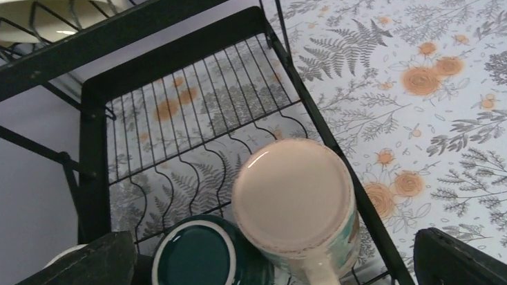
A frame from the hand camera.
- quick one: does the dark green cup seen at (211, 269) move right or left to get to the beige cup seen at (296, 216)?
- Right
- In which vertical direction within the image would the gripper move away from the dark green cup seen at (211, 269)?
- Up
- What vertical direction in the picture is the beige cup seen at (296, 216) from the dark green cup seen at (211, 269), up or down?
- Up
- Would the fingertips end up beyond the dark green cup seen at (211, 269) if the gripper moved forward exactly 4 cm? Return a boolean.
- False
